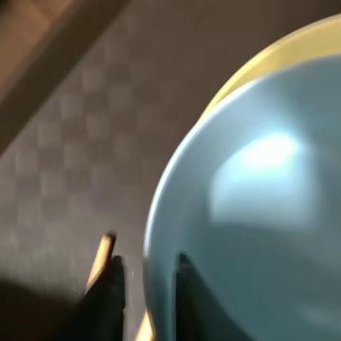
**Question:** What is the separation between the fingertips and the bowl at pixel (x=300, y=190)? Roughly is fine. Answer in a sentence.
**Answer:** It measures 71 millimetres.

